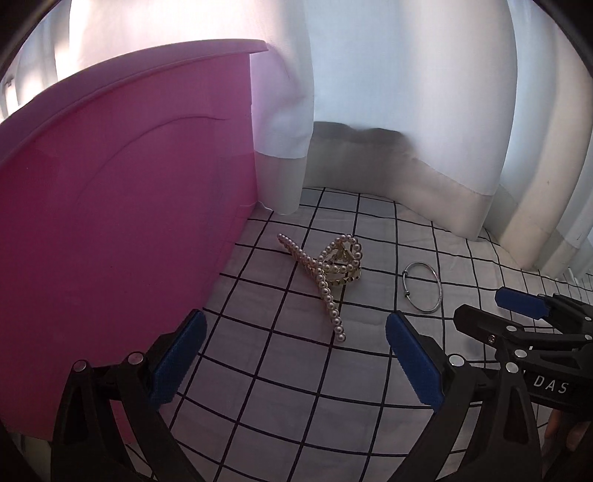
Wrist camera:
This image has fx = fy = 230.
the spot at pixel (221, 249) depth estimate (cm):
19.8
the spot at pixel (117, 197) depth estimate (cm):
7.1
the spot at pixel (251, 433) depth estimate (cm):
11.4
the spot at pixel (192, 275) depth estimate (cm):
15.6
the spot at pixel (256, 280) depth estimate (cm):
19.9
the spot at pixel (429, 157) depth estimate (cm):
19.6
